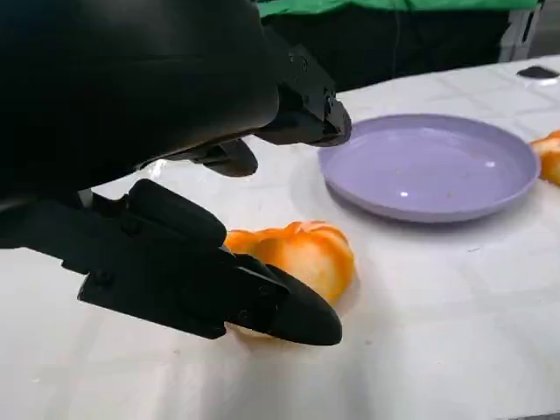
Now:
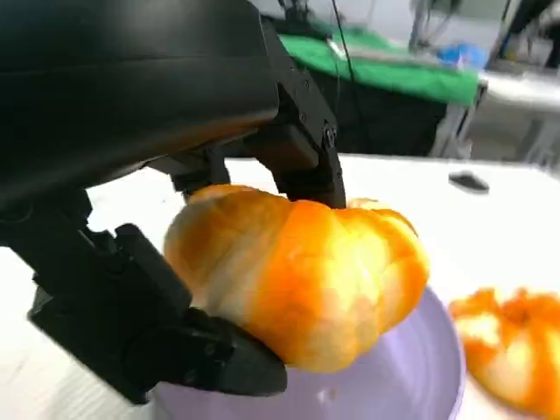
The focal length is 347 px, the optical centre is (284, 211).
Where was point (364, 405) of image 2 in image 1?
[473, 197]
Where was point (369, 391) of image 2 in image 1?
[475, 192]
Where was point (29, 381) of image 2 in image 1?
[268, 211]
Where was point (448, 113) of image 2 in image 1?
[511, 20]
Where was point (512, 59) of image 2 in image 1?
out of view
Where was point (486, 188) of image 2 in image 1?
[555, 75]
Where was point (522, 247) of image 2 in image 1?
out of view
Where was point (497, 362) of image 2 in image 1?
out of view
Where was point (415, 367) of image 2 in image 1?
[505, 177]
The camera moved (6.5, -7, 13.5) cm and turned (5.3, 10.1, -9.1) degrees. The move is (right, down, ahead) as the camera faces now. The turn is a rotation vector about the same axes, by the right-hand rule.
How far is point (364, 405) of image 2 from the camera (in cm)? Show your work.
Same point in image 1: (473, 197)
Lens distortion: small
Corrected for the turn = (473, 197) rotated by (-5.3, -10.1, 9.1) degrees = (398, 252)
Parallax in y = 252 − 405 = -153 px
Pixels from centre = 252 − 211 = 41 px
Depth = (focal length × move down − pixels from centre × move ahead) / parallax = (347 × (-7) − 41 × 13.5) / (-153) = (-2429 − 553.5) / (-153) = -2982.5 / (-153) = 19.5 cm
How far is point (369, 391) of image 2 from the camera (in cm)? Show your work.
Same point in image 1: (475, 192)
Lens distortion: small
Corrected for the turn = (475, 192) rotated by (-5.3, -10.1, 9.1) degrees = (400, 248)
Parallax in y = 248 − 391 = -143 px
Pixels from centre = 248 − 211 = 37 px
Depth = (focal length × move down − pixels from centre × move ahead) / parallax = (347 × (-7) − 37 × 13.5) / (-143) = (-2429 − 499.5) / (-143) = -2928.5 / (-143) = 20.5 cm
